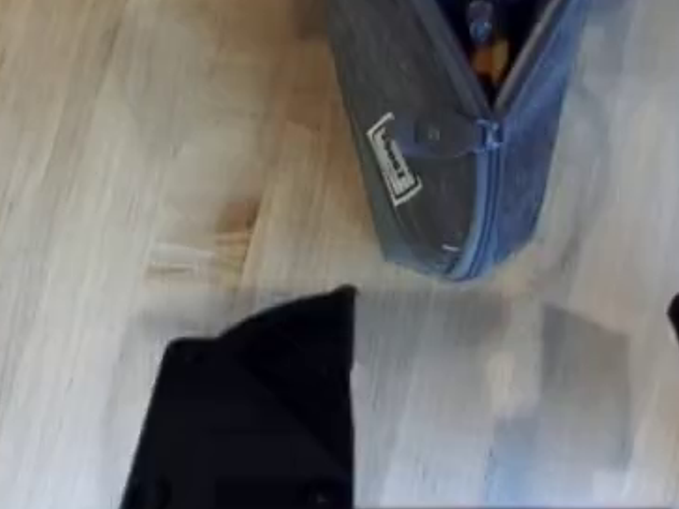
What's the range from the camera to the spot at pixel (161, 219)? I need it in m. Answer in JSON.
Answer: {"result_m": 0.340}
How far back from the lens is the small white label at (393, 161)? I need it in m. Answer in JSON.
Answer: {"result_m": 0.301}
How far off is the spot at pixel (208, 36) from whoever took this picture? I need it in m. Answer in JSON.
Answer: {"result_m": 0.355}
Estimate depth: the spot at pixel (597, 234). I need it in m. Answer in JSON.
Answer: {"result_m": 0.338}
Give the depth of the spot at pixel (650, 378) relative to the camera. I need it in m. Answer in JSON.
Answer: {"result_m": 0.327}
